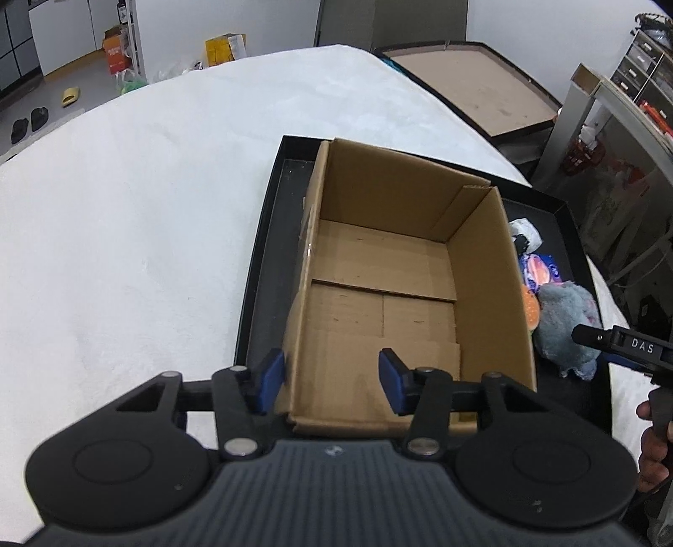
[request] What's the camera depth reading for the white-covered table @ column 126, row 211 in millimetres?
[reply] 283 mm
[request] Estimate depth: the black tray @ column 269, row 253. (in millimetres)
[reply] 274 mm
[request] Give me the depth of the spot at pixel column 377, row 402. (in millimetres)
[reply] 213 mm
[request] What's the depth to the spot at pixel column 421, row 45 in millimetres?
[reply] 569 mm
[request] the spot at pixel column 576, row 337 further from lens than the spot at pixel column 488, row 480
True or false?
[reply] true
